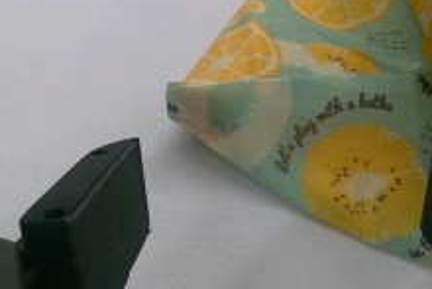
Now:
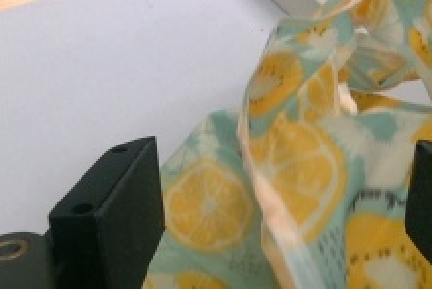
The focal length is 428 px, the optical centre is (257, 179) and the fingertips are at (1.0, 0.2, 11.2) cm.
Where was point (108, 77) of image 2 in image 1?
out of view
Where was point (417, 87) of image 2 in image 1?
out of view
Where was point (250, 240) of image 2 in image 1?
[392, 19]
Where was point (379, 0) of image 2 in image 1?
out of view
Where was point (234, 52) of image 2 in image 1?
out of view
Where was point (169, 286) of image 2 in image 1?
[299, 51]
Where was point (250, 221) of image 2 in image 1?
[390, 1]
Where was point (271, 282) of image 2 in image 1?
[423, 57]
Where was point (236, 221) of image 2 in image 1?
[373, 1]
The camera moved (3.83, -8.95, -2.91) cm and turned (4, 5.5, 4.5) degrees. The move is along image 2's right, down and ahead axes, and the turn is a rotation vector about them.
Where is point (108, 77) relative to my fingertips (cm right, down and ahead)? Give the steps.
In image 1: out of view, so can't triangulate
Depth ≈ 32.0 cm
Right of the camera = (x - centre x) · depth / focal length = (108 - 257) · 32.0 / 428 = -11.1 cm
Down from the camera = (y - centre y) · depth / focal length = (77 - 179) · 32.0 / 428 = -7.6 cm
Offset = (right, down, depth) - fingertips = (-11.1, -7.6, 32.0) - (1.0, 0.2, 11.2) = (-12.1, -7.8, 20.8) cm
Would the fingertips close on that exact spot? no
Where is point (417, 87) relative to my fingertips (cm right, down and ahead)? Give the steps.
In image 1: out of view, so can't triangulate
Depth ≈ 33.1 cm
Right of the camera = (x - centre x) · depth / focal length = (417 - 257) · 33.1 / 428 = 12.4 cm
Down from the camera = (y - centre y) · depth / focal length = (87 - 179) · 33.1 / 428 = -7.1 cm
Offset = (right, down, depth) - fingertips = (12.4, -7.1, 33.1) - (1.0, 0.2, 11.2) = (11.4, -7.3, 21.9) cm
Would the fingertips close on that exact spot? no
